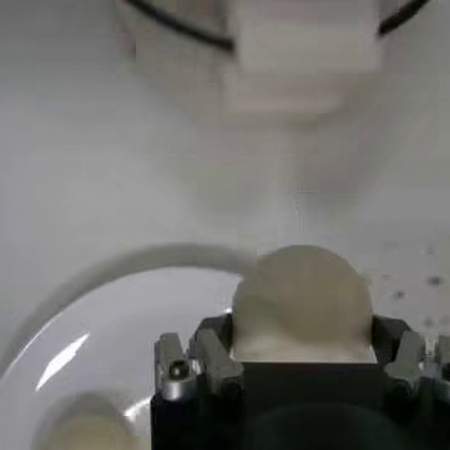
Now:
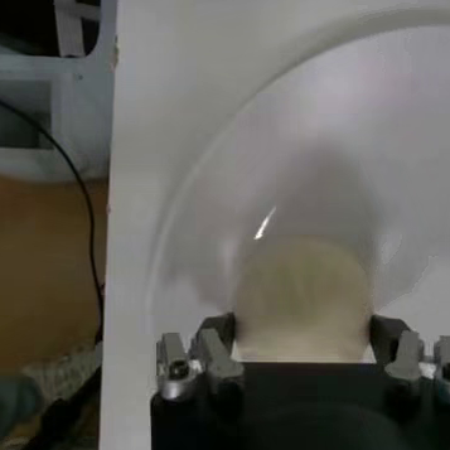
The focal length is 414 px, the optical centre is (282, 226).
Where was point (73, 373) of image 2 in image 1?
out of view
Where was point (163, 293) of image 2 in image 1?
out of view
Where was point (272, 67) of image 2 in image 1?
[61, 296]
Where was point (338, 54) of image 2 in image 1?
[94, 293]
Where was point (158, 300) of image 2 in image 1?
out of view
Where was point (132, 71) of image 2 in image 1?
out of view
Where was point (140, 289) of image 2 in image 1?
out of view
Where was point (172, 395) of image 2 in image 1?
on the gripper
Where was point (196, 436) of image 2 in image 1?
on the gripper
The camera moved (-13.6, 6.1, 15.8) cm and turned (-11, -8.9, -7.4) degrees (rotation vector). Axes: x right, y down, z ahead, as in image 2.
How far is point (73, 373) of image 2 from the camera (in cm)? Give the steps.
In image 1: out of view, so can't triangulate
Estimated depth ≈ 94.2 cm
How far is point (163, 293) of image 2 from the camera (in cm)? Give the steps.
In image 1: out of view, so can't triangulate
Estimated depth ≈ 22.8 cm
